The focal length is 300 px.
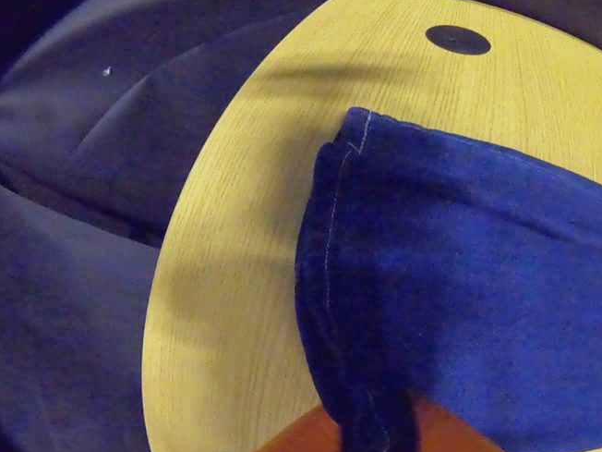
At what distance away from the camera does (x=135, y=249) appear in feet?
1.410

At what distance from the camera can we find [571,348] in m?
0.092

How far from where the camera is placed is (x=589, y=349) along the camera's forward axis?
8.6 cm

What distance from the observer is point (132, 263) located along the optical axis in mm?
425

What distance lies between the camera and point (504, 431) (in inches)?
3.37

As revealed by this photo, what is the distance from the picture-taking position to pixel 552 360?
9.3 cm
